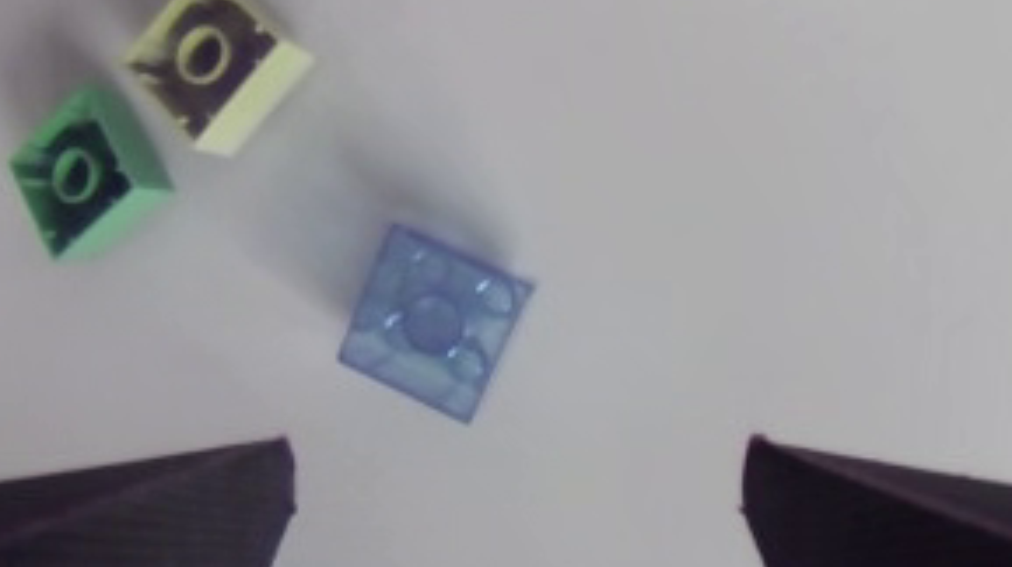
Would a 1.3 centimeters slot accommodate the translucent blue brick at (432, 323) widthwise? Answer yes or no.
no
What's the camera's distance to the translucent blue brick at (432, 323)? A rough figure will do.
Around 16 centimeters.
